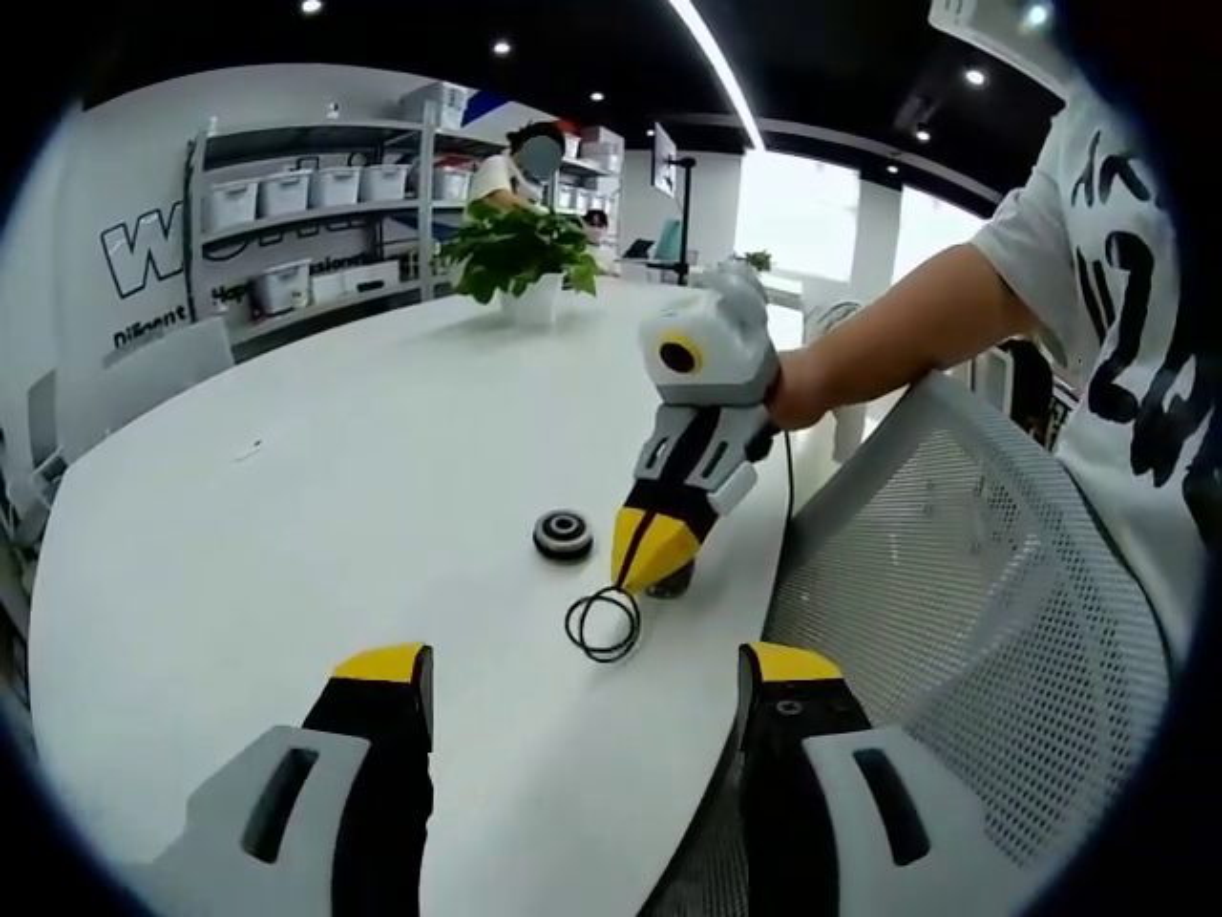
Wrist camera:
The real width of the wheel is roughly 4.2 cm.
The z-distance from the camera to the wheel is 27.9 cm.
